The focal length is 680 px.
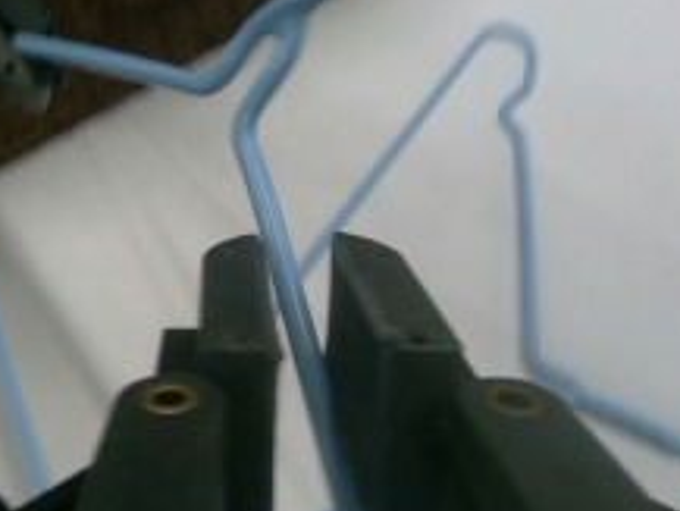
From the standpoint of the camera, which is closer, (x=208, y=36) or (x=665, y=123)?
(x=665, y=123)

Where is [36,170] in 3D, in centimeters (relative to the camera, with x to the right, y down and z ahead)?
(-17.0, -4.8, 36.1)

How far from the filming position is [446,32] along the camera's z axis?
401 mm

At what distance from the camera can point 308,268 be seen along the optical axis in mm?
304

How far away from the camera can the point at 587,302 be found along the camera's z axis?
0.920 feet

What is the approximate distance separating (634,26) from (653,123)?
3.02 inches

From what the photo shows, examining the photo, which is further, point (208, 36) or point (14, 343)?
point (208, 36)

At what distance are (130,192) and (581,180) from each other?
215mm

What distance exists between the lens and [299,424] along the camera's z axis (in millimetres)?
258

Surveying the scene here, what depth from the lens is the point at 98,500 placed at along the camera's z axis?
54 millimetres

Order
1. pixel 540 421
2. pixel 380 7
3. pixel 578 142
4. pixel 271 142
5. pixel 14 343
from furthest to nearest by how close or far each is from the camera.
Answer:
1. pixel 380 7
2. pixel 271 142
3. pixel 578 142
4. pixel 14 343
5. pixel 540 421

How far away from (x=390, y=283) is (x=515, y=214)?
0.234 metres

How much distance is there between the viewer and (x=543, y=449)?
6.6 cm

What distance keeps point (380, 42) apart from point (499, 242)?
0.527 feet

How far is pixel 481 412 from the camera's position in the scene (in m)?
0.071

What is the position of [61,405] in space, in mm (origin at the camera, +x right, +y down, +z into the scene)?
(-116, 63, 269)

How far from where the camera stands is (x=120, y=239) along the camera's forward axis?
325mm

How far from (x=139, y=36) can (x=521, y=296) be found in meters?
0.248

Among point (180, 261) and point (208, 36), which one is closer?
point (180, 261)

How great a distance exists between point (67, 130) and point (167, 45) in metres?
0.077

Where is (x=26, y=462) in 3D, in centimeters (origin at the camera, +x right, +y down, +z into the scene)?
(-12.4, 8.2, 25.4)

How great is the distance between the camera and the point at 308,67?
1.294 ft

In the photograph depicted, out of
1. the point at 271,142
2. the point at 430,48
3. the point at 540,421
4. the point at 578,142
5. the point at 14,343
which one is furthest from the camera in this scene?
the point at 430,48
